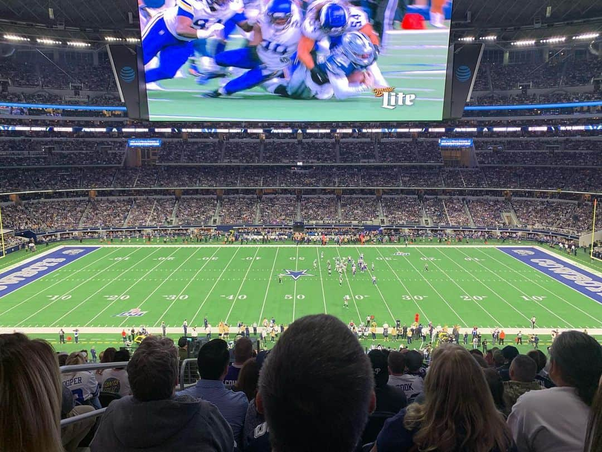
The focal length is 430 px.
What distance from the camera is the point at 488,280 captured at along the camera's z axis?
31469mm

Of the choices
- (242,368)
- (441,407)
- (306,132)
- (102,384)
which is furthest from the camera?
(306,132)

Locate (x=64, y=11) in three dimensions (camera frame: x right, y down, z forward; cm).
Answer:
(-2139, -1942, 3903)

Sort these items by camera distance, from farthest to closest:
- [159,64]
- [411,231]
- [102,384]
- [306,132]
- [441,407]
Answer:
[306,132] → [411,231] → [159,64] → [102,384] → [441,407]

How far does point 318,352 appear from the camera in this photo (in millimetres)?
1497

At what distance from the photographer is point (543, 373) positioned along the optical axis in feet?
24.8

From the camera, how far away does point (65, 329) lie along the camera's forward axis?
2320 centimetres

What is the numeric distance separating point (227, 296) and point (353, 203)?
95.3ft

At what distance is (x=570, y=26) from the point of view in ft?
133

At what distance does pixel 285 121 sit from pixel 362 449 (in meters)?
38.1

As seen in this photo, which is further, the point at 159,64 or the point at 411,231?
the point at 411,231

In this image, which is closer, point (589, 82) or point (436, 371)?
point (436, 371)

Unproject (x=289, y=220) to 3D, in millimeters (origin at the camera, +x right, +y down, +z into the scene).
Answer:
(-1415, -691, 50875)

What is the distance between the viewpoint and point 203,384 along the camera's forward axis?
3.94 metres

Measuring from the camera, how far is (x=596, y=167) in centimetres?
5006

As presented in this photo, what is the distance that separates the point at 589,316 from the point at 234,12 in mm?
32571

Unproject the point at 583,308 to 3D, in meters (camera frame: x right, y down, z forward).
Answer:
(17.00, 4.97, 25.89)

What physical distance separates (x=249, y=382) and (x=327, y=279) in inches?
1063

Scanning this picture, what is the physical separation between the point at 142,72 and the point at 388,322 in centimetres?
2878

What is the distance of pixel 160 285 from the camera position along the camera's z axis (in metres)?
30.9

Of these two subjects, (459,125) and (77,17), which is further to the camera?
(459,125)

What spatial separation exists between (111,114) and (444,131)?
42948 millimetres

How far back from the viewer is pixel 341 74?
3619 centimetres
